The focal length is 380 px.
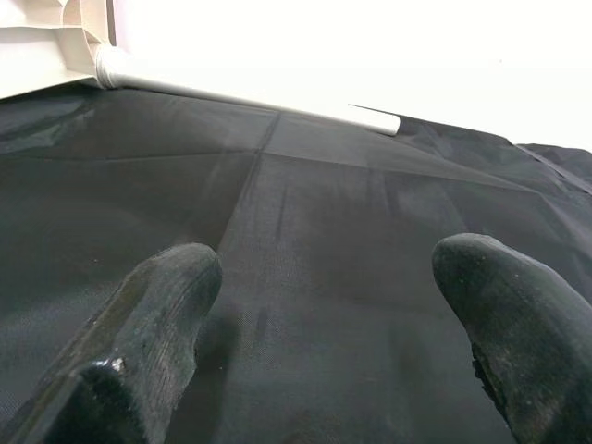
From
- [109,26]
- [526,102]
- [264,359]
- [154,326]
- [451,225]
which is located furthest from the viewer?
[526,102]

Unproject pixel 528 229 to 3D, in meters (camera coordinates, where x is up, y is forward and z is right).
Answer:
(-0.009, 0.285, 0.179)

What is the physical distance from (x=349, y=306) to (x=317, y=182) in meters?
0.143

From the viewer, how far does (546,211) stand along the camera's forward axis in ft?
1.056

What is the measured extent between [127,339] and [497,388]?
7.2cm

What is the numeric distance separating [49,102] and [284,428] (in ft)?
1.397

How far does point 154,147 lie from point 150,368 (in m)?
0.293

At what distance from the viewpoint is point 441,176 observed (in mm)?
349

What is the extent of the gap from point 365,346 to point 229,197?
146 millimetres

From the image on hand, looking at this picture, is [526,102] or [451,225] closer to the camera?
[451,225]

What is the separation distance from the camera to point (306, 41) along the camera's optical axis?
0.513 metres

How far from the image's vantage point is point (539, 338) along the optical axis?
6.6cm

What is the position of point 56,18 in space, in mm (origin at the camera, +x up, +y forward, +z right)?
(185, 348, -222)

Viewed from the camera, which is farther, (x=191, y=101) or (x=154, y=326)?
(x=191, y=101)

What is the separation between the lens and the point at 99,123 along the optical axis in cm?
36.4

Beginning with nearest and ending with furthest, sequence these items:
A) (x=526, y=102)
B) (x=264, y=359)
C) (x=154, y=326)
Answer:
(x=154, y=326) → (x=264, y=359) → (x=526, y=102)

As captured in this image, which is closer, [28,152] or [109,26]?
[28,152]

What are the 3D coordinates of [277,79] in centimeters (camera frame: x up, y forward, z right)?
(19.9, 53.6, -2.4)

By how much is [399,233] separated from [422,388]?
12.4 cm

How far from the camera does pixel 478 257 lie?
0.278ft

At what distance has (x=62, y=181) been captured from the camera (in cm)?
25.3

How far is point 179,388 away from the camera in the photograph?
76mm

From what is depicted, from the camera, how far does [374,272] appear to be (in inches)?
8.03
